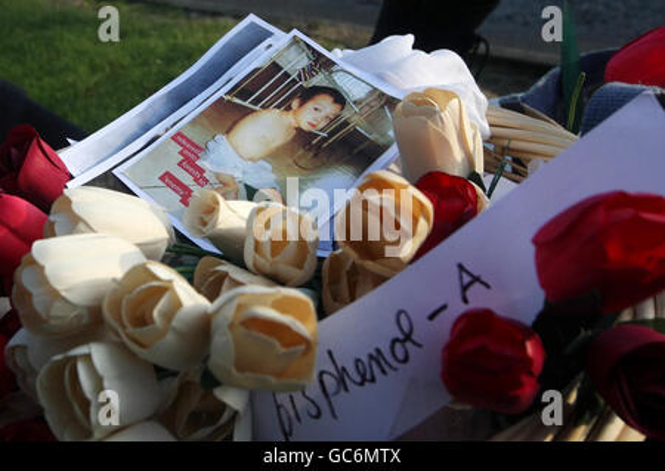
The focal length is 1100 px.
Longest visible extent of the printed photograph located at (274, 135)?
close to 0.150 m

